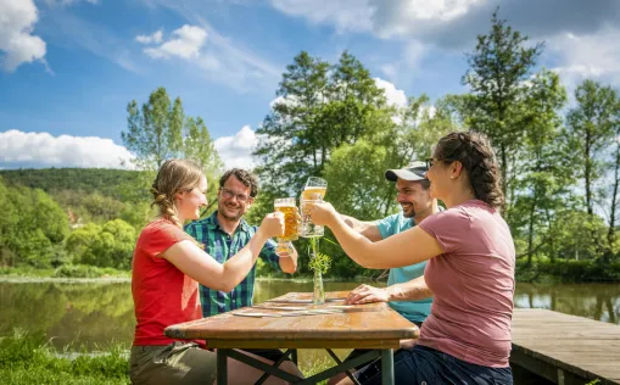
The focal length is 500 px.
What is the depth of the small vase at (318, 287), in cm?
245.9
